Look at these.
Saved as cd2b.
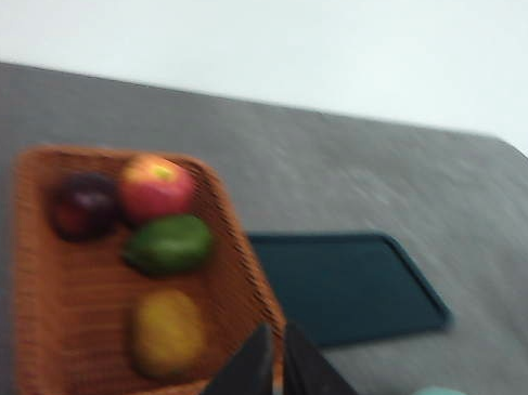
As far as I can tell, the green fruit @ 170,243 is 0.443m from the camera.
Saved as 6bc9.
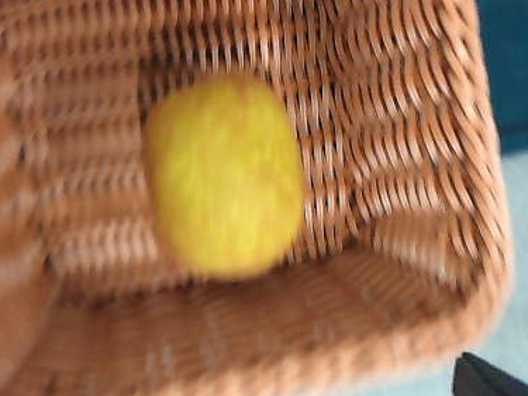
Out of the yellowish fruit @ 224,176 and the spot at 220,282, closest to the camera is the yellowish fruit @ 224,176.
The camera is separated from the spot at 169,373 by 0.208m.
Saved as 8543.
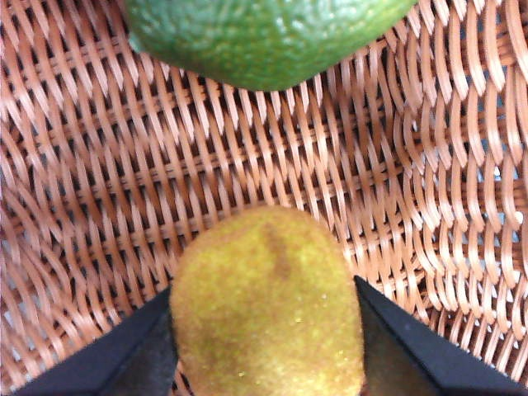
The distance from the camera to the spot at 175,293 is 0.098m.
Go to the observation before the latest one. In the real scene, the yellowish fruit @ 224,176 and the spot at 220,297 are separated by 0.062m, point to point.
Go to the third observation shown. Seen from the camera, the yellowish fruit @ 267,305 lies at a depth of 0.088m.
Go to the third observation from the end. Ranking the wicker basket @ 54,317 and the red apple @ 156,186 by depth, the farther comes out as the red apple.
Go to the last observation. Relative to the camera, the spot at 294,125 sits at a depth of 0.135m.
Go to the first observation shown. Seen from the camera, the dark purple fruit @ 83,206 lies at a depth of 0.443m.
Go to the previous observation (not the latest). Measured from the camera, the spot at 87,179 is 0.249m away.
